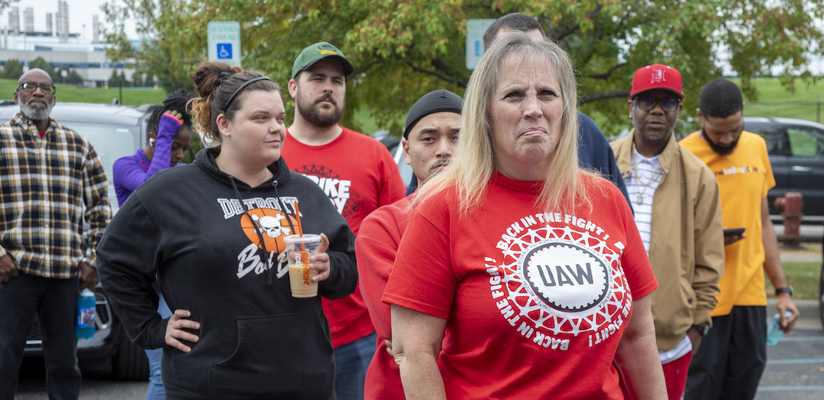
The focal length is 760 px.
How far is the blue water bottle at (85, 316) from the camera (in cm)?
505.9
